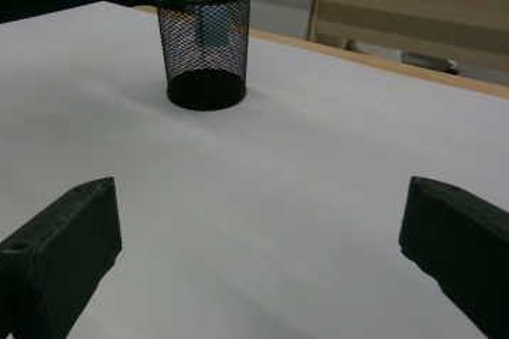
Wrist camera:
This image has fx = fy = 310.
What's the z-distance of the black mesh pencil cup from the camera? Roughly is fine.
Close to 25 centimeters.
